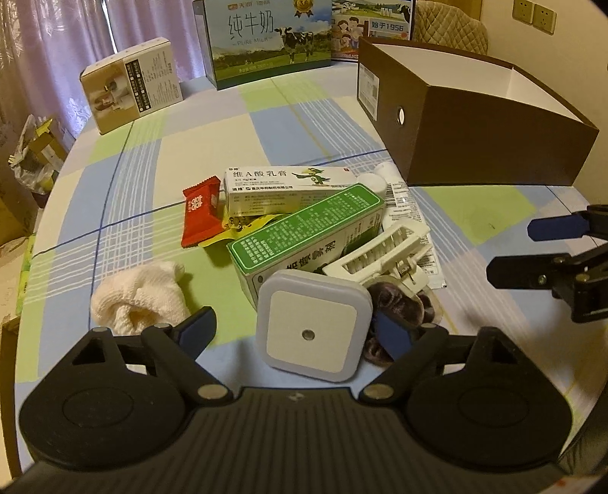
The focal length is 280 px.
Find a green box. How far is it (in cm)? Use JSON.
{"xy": [309, 239], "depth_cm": 18.2}
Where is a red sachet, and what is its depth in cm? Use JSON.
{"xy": [201, 222], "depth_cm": 24.9}
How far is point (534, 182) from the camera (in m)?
0.293
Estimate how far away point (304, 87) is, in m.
0.485
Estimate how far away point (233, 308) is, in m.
0.213
